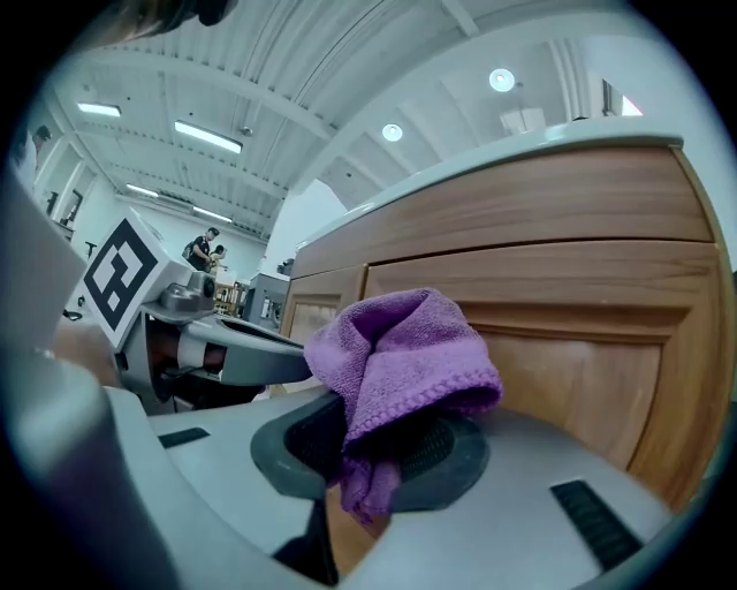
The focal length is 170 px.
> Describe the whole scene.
A gripper holds a crumpled purple cloth in front of a wooden cabinet with a pale countertop. To the left is another grey device with a black-and-white square marker on it. Behind it is a large white room with ceiling lights and people in the distance.
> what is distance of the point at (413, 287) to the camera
About 13.4 cm
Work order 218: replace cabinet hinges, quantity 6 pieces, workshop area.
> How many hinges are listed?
6 pieces
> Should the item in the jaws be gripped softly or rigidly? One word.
Softly
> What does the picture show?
A fisheye view of a gripper holding a purple cloth beside a wooden cabinet in a bright, high-ceilinged room.
